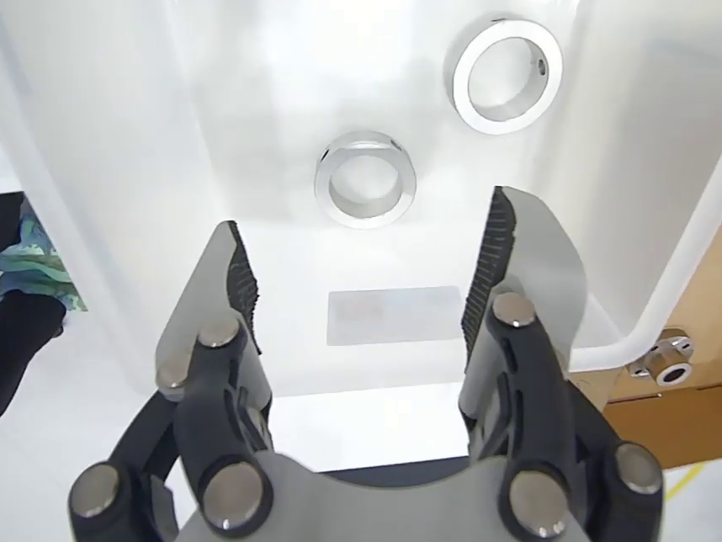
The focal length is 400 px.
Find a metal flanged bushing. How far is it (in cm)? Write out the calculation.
Pixel: (353, 209)
Opposite edges: (315, 179), (415, 179)
Size in the image = 415 - 315 = 100 px
Physical size ~ 4.9 cm
Distance = focal length * physical size / size in the image = 400 * 4.9 / 100 = 19.6 cm
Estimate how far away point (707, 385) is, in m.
0.373
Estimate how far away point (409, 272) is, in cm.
25.3
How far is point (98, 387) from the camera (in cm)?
134.9
